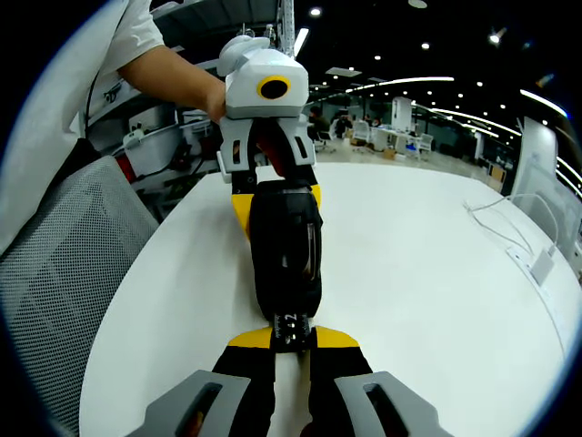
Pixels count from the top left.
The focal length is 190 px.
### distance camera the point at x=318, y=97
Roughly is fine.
460 centimeters.

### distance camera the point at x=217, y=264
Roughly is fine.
19 centimeters.

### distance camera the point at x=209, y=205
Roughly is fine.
32 centimeters.

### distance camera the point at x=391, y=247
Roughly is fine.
19 centimeters.

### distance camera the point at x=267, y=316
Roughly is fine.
13 centimeters.

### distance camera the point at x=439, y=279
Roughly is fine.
15 centimeters.

